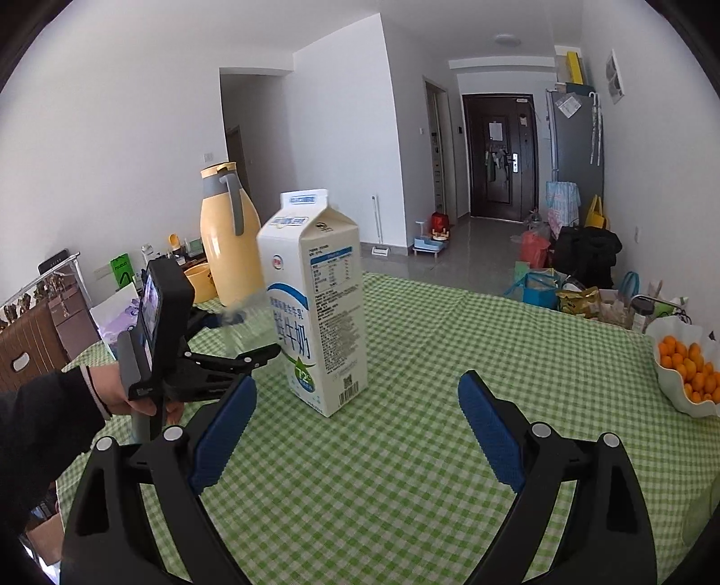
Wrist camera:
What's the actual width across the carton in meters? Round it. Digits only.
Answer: 0.09
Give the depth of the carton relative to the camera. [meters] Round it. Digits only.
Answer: 0.23
